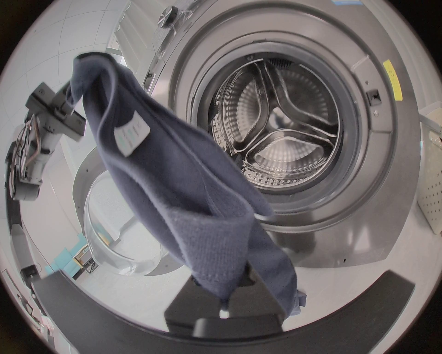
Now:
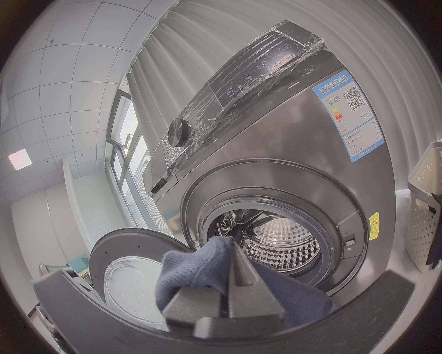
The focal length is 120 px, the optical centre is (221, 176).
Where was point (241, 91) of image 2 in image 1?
out of view
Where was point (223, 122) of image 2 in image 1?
out of view
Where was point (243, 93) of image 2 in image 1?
out of view
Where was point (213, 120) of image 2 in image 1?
out of view
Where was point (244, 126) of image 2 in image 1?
out of view
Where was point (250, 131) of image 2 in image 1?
out of view
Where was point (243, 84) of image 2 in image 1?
out of view
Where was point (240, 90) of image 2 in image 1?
out of view
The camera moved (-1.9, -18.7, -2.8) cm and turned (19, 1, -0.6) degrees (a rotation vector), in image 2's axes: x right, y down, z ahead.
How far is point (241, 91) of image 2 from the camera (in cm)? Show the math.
Same point in image 1: out of view, so can't triangulate
Depth by eye ≈ 14.7 cm
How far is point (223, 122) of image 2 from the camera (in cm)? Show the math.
Same point in image 1: out of view, so can't triangulate
Depth by eye ≈ 18.1 cm
